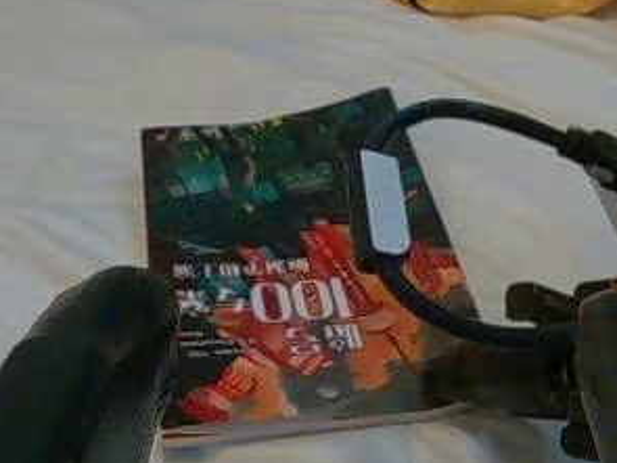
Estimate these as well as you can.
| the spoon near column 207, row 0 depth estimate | Not found |
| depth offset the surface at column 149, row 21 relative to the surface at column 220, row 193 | 20 centimetres |
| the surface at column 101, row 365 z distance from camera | 8 centimetres |
